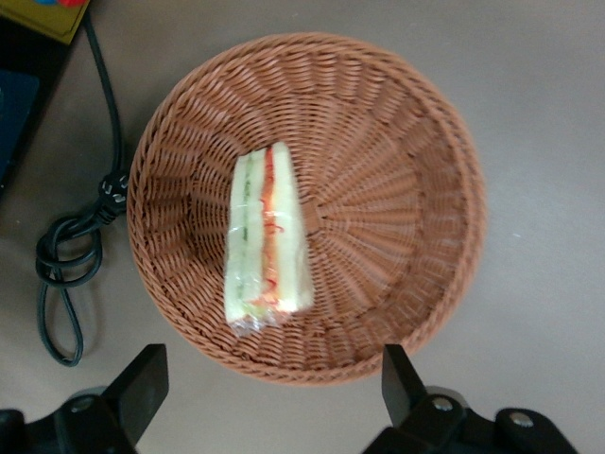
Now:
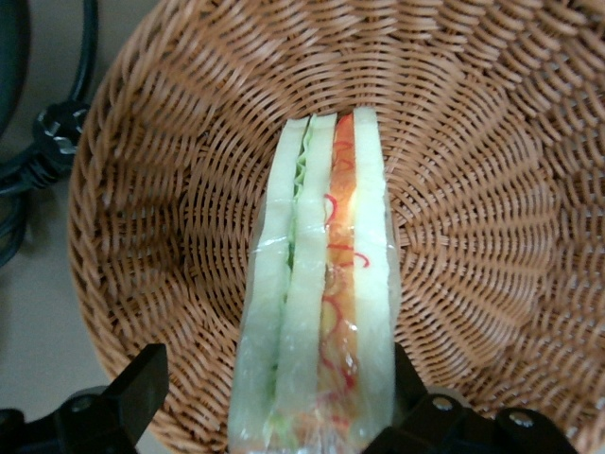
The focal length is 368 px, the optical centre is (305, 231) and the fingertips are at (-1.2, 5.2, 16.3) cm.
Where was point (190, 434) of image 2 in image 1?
[199, 332]
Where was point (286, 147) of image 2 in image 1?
[239, 174]
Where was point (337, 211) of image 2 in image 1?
[266, 206]
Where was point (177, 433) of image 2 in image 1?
[191, 330]
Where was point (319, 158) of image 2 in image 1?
[256, 178]
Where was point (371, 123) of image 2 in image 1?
[284, 151]
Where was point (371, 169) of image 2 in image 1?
[282, 180]
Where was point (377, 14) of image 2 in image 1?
[277, 85]
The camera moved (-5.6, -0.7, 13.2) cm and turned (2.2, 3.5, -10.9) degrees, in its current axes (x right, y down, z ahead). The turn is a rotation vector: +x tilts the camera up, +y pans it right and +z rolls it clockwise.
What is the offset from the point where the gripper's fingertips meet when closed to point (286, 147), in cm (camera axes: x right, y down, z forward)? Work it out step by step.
In image 1: (239, 174)
Lens distortion: small
Corrected for the turn = (239, 174) rotated by (-2.2, -3.5, 10.9) degrees = (227, 174)
Shift in x = 227 - 286 = -59 px
Pixels from centre = 227 - 305 = -78 px
Depth = (focal length × move right - pixels from centre × move ahead) / shift = (368 × (-5.6) - (-78) × 13.2) / (-59) = (-2060.8 - (-1029.6)) / (-59) = -1031.2 / (-59) = 17.5 cm
Right of the camera = (x - centre x) × depth / focal length = (286 - 305) × 17.5 / 368 = -0.9 cm
Down from the camera = (y - centre y) × depth / focal length = (147 - 231) × 17.5 / 368 = -4.0 cm
From the fingertips = (right, down, depth) - fingertips = (-0.9, -4.0, 17.5) - (-1.2, 5.2, 16.3) = (0.3, -9.2, 1.2) cm
Would the fingertips close on that exact spot? no
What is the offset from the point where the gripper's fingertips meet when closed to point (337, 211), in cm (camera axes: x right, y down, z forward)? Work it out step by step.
In image 1: (266, 206)
Lens distortion: small
Corrected for the turn = (266, 206) rotated by (-2.2, -3.5, 10.9) degrees = (247, 211)
Shift in x = 247 - 337 = -90 px
Pixels from centre = 247 - 305 = -58 px
Depth = (focal length × move right - pixels from centre × move ahead) / shift = (368 × (-5.6) - (-58) × 13.2) / (-90) = (-2060.8 - (-765.6)) / (-90) = -1295.2 / (-90) = 14.4 cm
Right of the camera = (x - centre x) × depth / focal length = (337 - 305) × 14.4 / 368 = 1.3 cm
Down from the camera = (y - centre y) × depth / focal length = (211 - 231) × 14.4 / 368 = -0.8 cm
From the fingertips = (right, down, depth) - fingertips = (1.3, -0.8, 14.4) - (-1.2, 5.2, 16.3) = (2.5, -6.0, -1.9) cm
Would the fingertips close on that exact spot? no
